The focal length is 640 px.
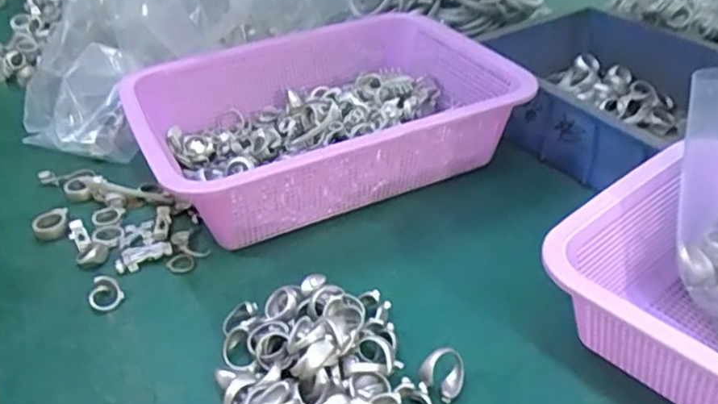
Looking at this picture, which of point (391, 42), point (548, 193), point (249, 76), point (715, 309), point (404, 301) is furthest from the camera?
point (391, 42)

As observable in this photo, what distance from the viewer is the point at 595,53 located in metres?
0.664

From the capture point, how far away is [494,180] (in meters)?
0.547

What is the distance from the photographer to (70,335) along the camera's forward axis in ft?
1.370

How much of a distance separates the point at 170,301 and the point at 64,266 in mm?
100

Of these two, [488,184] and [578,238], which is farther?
[488,184]

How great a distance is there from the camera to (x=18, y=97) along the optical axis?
70.3 cm

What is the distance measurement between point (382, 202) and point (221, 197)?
0.499 feet

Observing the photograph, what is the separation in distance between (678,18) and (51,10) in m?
0.684

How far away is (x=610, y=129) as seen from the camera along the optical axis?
487 mm

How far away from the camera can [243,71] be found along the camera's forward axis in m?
0.595

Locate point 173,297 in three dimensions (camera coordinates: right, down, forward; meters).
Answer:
(-0.128, 0.067, 0.438)

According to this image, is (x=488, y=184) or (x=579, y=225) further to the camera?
(x=488, y=184)

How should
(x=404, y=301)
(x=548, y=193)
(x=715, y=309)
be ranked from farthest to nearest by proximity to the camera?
1. (x=548, y=193)
2. (x=404, y=301)
3. (x=715, y=309)

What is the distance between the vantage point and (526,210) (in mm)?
507

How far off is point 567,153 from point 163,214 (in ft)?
1.095

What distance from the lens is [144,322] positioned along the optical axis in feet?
1.381

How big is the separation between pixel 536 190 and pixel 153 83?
33.6 centimetres

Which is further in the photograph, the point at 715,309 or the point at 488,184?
the point at 488,184

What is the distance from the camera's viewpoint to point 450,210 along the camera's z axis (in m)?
0.511

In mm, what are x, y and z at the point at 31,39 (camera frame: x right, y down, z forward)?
(-366, -182, 705)

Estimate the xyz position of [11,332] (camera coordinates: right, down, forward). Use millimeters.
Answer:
(-230, 87, 417)

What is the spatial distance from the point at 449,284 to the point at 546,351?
8.0 centimetres
